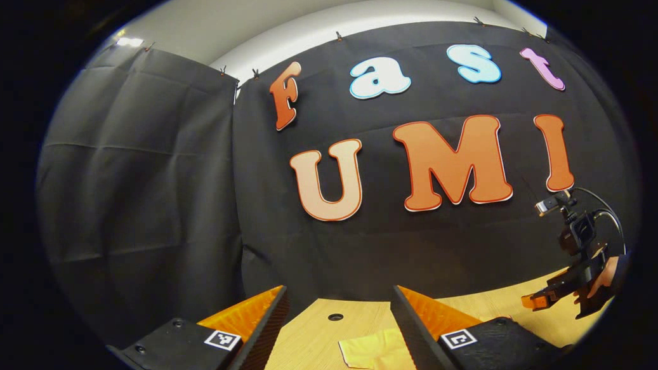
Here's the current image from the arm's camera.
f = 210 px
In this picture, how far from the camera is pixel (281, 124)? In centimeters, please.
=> 89.6cm, roughly.
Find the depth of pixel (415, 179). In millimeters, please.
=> Looks like 613mm.
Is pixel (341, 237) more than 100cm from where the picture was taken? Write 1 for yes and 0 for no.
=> 0
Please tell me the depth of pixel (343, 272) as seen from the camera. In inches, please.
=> That's 29.0in.
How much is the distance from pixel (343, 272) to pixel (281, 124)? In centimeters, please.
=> Looks like 78.5cm.
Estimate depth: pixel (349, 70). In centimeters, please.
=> 73.2cm or so.
